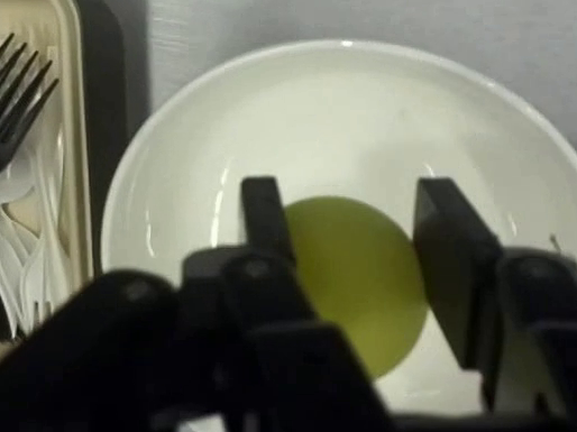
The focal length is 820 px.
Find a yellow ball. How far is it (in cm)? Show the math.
Location: (360, 276)
Opposite edges: (334, 197), (391, 368)
Size in pixels = √((391 - 334)² + (368 - 197)²) = 180 px
True size ≈ 3.5 cm
Depth = focal length · true size / size in pixels = 820 · 3.5 / 180 = 15.9 cm
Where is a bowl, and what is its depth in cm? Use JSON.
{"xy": [350, 116], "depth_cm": 32.8}
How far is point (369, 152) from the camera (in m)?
0.332
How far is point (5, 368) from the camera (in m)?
0.103
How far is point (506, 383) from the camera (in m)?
0.118
